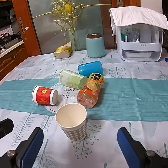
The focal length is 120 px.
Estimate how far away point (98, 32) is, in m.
0.763
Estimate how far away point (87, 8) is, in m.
0.651
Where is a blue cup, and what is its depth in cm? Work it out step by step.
Pixel: (90, 67)
Opposite edges: (78, 71), (102, 67)
Apparent size = sqrt((102 - 78)^2 + (71 - 67)^2) = 24 px
Real size ≈ 10.4 cm
Distance from the camera = focal length * real size / apparent size = 120 * 10.4 / 24 = 52.0 cm
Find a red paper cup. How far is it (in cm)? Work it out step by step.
Pixel: (44, 95)
Opposite edges: (31, 93), (58, 99)
Apparent size = sqrt((58 - 31)^2 + (99 - 93)^2) = 28 px
Real size ≈ 9.5 cm
Distance from the camera = focal length * real size / apparent size = 120 * 9.5 / 28 = 40.7 cm
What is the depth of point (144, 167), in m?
0.067
